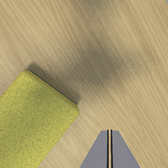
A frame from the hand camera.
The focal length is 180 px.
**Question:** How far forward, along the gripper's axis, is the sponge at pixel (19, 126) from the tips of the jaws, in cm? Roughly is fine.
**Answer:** About 5 cm.

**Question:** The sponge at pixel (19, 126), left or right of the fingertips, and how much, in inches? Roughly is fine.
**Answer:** Left: 4 in.

